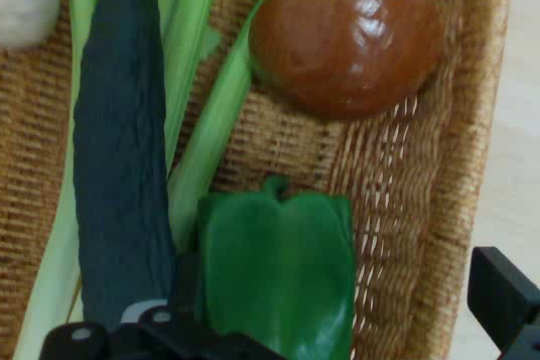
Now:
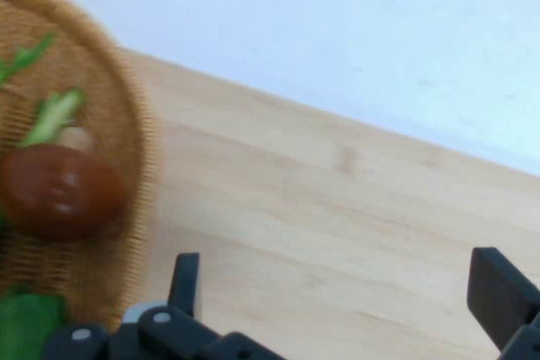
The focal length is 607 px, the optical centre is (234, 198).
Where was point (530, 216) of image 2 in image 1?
out of view
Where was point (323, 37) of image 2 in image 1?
out of view
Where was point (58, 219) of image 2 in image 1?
[355, 90]
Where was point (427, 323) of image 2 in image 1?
out of view
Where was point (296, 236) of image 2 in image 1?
out of view
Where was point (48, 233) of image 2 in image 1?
[333, 110]
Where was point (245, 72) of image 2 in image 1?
out of view
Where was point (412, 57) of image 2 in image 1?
out of view
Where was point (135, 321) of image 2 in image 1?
on the gripper
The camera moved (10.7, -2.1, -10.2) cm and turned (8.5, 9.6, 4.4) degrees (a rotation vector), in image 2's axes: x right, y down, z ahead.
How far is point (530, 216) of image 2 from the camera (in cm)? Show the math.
Same point in image 1: out of view, so can't triangulate
Depth by eye: about 47.4 cm
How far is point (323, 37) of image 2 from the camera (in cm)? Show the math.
Same point in image 1: out of view, so can't triangulate
Depth by eye: about 49.2 cm
